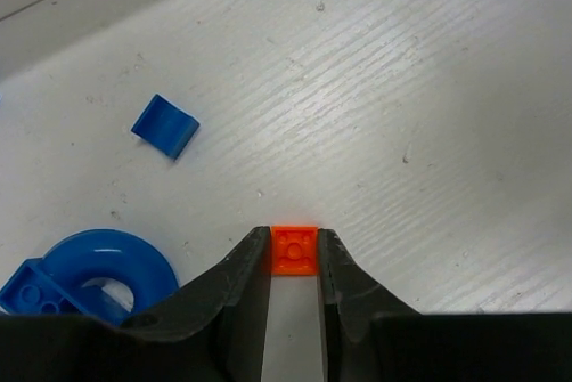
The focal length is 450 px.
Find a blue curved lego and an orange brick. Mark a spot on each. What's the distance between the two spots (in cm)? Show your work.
Blue curved lego: pixel (56, 283), depth ≈ 13.4 cm
Orange brick: pixel (294, 243), depth ≈ 15.2 cm
Difference across the image ≈ 7.2 cm
Depth difference = 15.2 − 13.4 = 1.8 cm
Total distance = √(difference across the image² + depth difference²) = √(7.2² + 1.8²) = 7.4 cm
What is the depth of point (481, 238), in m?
0.15
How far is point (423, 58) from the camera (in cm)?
16.0
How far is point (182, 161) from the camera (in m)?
0.16
